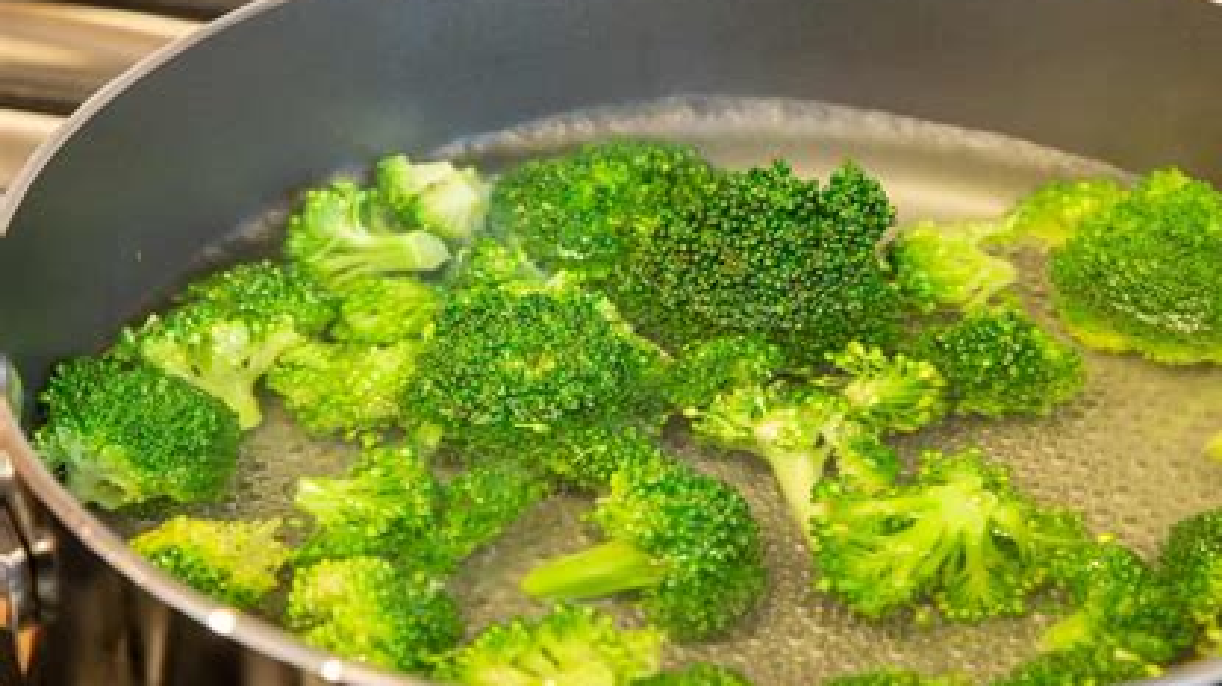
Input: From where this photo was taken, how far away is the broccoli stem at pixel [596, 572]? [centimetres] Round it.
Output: 51 centimetres from the camera.
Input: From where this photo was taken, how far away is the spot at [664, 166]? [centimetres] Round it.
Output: 61 centimetres from the camera.
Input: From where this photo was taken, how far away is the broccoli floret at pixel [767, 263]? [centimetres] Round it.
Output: 56 centimetres from the camera.
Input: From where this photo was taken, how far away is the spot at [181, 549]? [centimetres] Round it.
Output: 51 centimetres from the camera.
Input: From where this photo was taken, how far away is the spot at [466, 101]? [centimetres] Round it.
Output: 64 centimetres from the camera.
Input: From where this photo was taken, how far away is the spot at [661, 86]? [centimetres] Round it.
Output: 65 centimetres from the camera.
